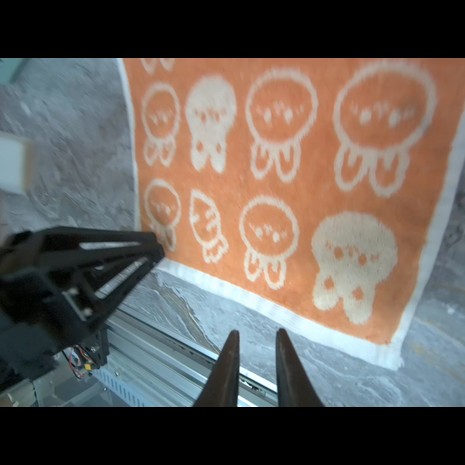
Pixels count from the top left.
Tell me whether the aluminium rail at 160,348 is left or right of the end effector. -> left
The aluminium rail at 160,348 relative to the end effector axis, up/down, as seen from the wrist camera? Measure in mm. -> down by 155
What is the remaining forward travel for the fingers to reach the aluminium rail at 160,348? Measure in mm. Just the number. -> 100
